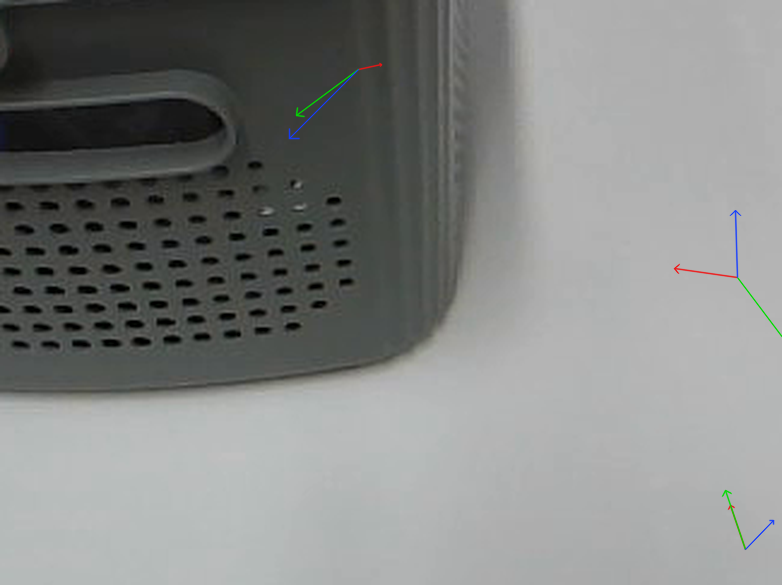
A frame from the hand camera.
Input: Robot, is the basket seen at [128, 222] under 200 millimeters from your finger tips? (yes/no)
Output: no
